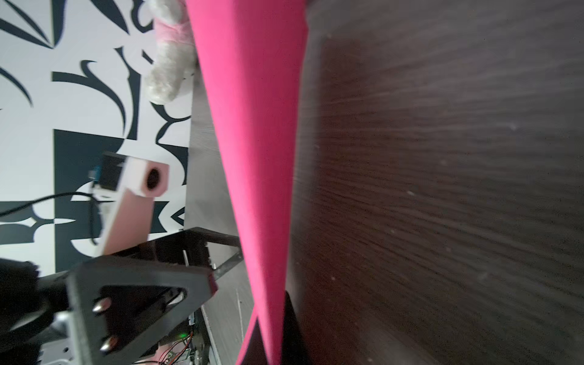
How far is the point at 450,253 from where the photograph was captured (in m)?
0.081

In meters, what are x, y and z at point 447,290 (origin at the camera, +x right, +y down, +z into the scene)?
(0.067, 0.040, 0.082)

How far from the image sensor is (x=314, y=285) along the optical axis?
0.481 feet

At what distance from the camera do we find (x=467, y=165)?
76 mm

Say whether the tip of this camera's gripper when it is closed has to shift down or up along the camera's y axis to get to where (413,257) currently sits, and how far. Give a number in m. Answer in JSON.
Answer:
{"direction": "up", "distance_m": 0.020}

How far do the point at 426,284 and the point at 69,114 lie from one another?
730 mm

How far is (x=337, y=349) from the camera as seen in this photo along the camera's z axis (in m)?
0.128

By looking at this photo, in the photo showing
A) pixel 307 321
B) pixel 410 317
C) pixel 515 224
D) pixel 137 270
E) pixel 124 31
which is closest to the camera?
pixel 515 224

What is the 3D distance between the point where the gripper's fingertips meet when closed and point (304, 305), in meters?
0.071

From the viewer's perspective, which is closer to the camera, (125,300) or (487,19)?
(487,19)

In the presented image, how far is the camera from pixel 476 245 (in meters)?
0.074

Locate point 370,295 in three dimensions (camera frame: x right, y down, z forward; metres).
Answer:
(0.048, 0.056, 0.110)

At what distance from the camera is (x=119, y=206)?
0.165 m

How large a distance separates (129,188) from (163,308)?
94 millimetres

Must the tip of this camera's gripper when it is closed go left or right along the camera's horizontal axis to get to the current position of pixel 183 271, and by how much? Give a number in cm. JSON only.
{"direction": "left", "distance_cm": 6.2}

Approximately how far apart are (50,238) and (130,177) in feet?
1.936

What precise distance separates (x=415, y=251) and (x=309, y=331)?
101mm

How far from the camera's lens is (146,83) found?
42.6 centimetres

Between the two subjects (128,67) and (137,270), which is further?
(128,67)

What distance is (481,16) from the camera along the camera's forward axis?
7.3 cm

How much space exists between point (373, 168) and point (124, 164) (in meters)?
0.188

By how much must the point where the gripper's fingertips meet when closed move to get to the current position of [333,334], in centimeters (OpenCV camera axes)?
(3.3, 3.9, 3.5)

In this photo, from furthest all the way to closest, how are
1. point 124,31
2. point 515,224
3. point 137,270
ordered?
point 124,31 > point 137,270 > point 515,224

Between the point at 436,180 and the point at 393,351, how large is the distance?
8.0 centimetres

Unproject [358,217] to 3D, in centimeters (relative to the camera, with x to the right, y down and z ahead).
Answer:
(4.4, 1.8, 11.7)

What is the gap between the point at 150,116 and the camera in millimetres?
581

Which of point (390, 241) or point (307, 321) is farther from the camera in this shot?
point (307, 321)
